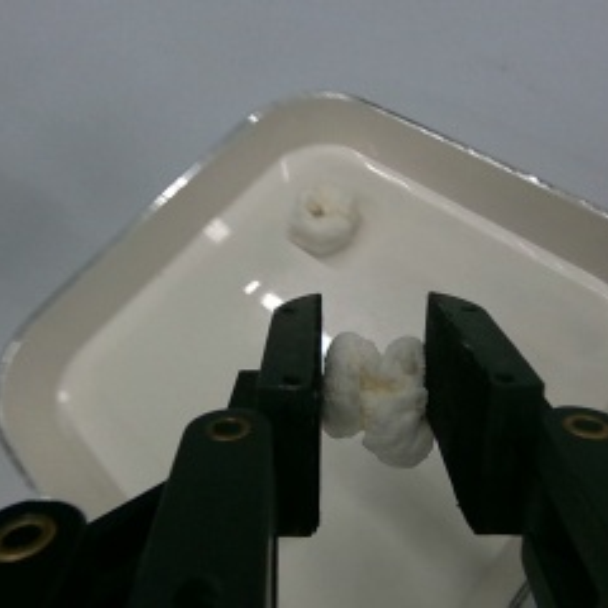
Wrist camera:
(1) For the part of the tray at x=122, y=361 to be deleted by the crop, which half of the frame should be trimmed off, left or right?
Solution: Left
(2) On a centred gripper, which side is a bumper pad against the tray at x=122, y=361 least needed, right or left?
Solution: Right
